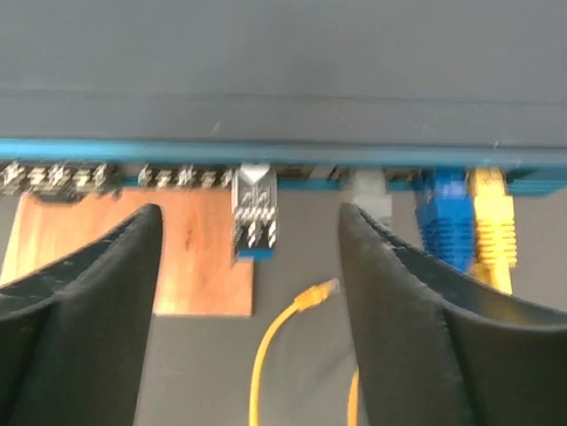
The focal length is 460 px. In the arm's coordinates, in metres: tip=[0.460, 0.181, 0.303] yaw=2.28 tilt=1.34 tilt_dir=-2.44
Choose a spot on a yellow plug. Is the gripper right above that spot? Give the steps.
Yellow plug: at (495, 244)
Going straight down, the gripper lands at: (251, 215)
Gap right in the image ≈ 0.080 m
Gap up in the image ≈ -0.008 m
Image right, in the arm's axes = (cos(yaw), sin(yaw)) = (cos(2.28), sin(2.28)) = (-0.651, 0.759)
Image up, in the arm's axes = (-sin(yaw), cos(yaw)) = (-0.759, -0.651)
Move = gap right × image right + gap up × image up = 0.080 × (-0.651, 0.759) + (-0.008) × (-0.759, -0.651) = (-0.046, 0.066) m
New position = tip + move = (0.460, 0.181) + (-0.046, 0.066) = (0.414, 0.247) m
Length of the move = √((-0.046)² + 0.066²) = 0.080 m
Lined up (within 0.02 m)? 0.080 ≥ 0.02, so no
